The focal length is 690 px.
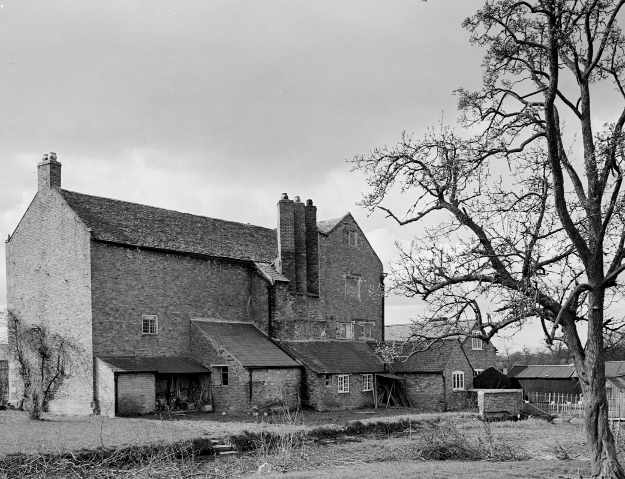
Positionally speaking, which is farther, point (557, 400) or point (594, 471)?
point (557, 400)

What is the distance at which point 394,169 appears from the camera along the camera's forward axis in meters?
16.2

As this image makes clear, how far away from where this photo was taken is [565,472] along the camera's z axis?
16242mm

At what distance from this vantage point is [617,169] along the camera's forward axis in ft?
49.7

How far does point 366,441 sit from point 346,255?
2034cm

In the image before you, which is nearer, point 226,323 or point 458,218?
point 458,218

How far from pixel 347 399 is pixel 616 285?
24664 millimetres

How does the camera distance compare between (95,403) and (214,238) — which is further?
(214,238)

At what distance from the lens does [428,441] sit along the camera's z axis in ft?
66.1

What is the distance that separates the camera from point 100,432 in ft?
64.3

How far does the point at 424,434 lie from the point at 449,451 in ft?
7.31

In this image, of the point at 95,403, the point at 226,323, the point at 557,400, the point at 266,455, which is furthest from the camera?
the point at 557,400

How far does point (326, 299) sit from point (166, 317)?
1127 cm

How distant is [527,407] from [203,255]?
1943cm

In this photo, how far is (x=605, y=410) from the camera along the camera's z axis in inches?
596

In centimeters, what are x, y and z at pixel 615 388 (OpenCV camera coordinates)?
(1826, 899, 4255)

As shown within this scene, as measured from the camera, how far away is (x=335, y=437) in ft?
84.6

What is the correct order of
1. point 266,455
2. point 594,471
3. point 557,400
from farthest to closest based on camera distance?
point 557,400
point 266,455
point 594,471

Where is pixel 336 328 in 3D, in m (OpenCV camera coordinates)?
(1.45, 5.51, 42.84)

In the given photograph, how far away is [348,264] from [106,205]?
1607 centimetres

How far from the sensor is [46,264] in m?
33.7

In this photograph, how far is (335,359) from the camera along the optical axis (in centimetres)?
3913

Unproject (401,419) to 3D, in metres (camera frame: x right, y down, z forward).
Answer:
(3.76, 7.68, 29.75)
